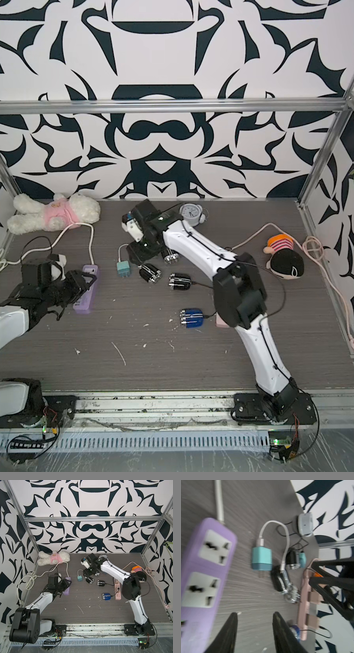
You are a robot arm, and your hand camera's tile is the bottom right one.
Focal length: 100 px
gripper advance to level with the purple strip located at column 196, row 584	2 centimetres
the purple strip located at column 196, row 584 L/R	left
